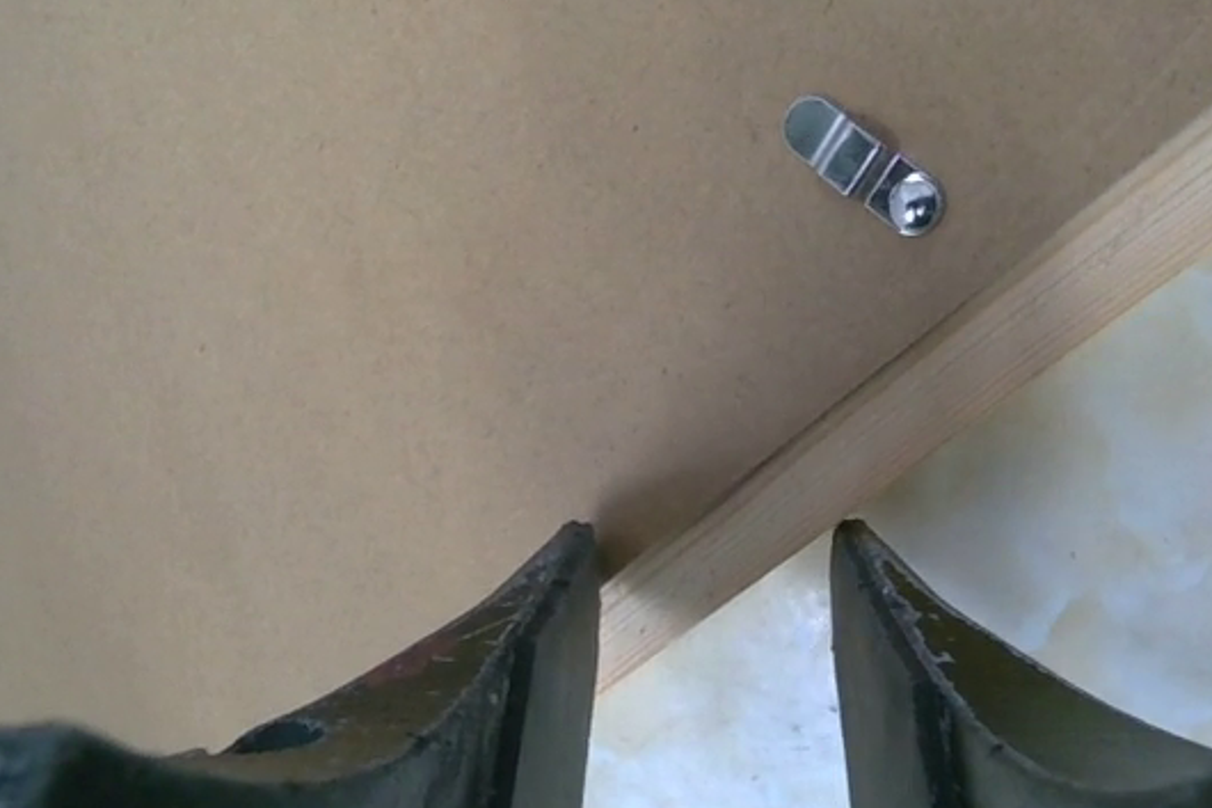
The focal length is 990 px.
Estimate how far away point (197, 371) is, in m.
0.21
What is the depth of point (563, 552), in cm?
12.6
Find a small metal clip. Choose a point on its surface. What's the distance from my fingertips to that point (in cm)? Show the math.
Where the fingertips would meet: at (720, 542), depth ≈ 14.9 cm
Small metal clip: at (828, 140), depth ≈ 13.7 cm
Ahead = object depth - fingertip depth = 13.7 - 14.9 = -1.2 cm
Right of the fingertips ≈ 1.5 cm
Down from the fingertips ≈ -5.7 cm
Straight-line distance = √(ahead² + right² + down²) = √((-1.2)² + 1.5² + (-5.7)²) = 6.0 cm
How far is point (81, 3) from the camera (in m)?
0.20
